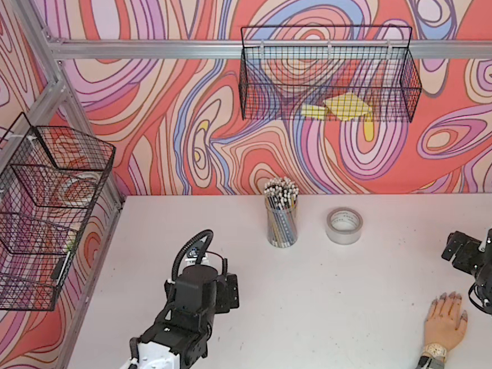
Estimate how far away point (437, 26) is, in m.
0.909
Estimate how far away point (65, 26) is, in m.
0.884
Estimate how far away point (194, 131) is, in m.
1.103
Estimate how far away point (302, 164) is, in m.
1.188
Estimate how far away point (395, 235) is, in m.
1.150
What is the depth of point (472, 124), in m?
1.093
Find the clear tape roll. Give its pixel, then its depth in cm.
(343, 225), 115.1 cm
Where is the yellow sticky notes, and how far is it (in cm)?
(344, 106), 93.2 cm
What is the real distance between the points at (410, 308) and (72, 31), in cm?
98.3
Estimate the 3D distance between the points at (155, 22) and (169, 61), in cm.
8.9
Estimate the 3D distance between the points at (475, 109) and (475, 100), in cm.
2.3
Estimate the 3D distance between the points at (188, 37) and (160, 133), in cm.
28.0
